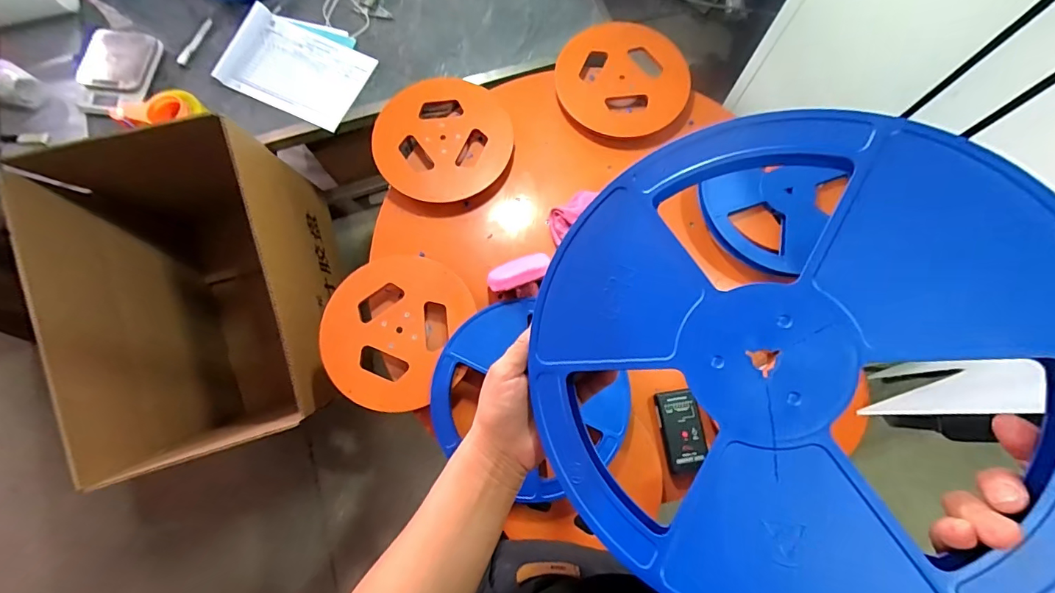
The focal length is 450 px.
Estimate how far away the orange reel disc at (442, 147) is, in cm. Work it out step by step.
Edge pixels: (371, 140), (514, 140)
True span ≈ 28.5 cm
Apparent span = 514 − 371 = 143 px
Depth = focal length × true span ÷ apparent span = 450 × 28.5 ÷ 143 = 89.7 cm
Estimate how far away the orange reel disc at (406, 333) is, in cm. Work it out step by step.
Edge pixels: (432, 259), (356, 404)
True span ≈ 29.5 cm
Apparent span = √((432 − 356)² + (404 − 259)²) = 164 px
Depth = focal length × true span ÷ apparent span = 450 × 29.5 ÷ 164 = 80.9 cm
